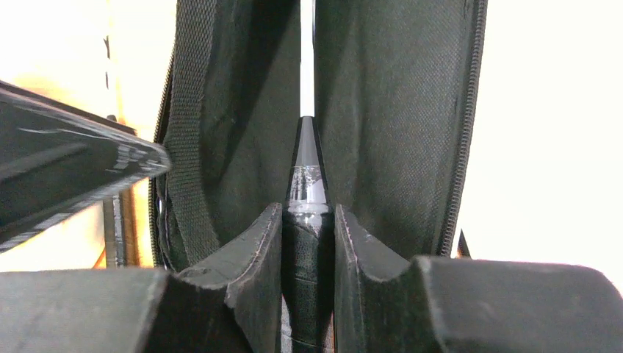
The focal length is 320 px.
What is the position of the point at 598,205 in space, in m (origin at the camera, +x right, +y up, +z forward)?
(0.191, -0.020, 0.205)

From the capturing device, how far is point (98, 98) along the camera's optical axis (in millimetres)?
396

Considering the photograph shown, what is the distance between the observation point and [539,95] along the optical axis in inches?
8.98

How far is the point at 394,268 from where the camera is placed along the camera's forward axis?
7.5cm

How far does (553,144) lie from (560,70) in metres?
0.057

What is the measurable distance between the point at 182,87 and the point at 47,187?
0.067 metres

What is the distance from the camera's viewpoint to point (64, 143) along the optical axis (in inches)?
4.82

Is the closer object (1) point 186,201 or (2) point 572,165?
(1) point 186,201

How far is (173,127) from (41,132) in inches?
1.95

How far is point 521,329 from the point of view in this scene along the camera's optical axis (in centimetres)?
3.0

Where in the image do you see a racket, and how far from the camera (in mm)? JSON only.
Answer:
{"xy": [308, 293], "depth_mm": 127}

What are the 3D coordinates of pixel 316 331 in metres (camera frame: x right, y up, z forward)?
(0.003, -0.063, 0.126)

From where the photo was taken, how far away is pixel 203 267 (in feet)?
0.256

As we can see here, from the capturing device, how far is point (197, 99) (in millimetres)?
153

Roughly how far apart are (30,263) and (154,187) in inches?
7.55

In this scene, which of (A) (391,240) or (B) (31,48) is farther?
(B) (31,48)

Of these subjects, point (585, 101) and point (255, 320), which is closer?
point (255, 320)

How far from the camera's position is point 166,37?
0.382 meters
